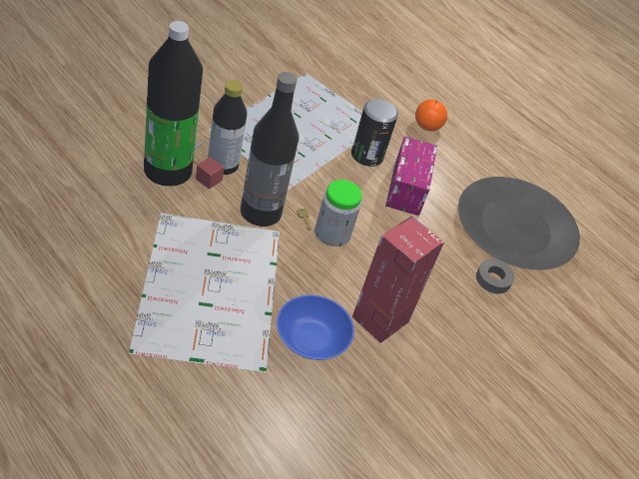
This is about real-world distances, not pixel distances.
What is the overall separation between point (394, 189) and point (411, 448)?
19.79 inches

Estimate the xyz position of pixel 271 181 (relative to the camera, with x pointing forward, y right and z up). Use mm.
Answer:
(1430, -81, 98)

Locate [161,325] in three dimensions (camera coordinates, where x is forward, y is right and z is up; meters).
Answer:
(1.333, -0.247, -0.135)

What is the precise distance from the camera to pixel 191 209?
4.951 ft

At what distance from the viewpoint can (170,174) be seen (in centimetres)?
151.4

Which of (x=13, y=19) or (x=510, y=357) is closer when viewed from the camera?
(x=510, y=357)

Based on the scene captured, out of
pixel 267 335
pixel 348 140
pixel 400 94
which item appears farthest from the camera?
pixel 400 94

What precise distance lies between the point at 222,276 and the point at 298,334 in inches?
6.52

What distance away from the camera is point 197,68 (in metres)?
1.382

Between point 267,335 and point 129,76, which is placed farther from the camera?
point 129,76

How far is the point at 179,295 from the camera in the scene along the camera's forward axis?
4.520 feet

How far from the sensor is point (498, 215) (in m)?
1.643

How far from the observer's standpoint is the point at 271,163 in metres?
1.400

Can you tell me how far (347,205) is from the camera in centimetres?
143.2

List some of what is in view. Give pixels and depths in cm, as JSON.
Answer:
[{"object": "box", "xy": [411, 176], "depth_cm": 156.9}, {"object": "bottle", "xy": [172, 109], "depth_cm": 140.4}]

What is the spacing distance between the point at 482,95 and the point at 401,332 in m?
0.720

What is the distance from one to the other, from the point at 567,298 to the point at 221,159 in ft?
2.216

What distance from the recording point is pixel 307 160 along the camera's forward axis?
5.416 ft
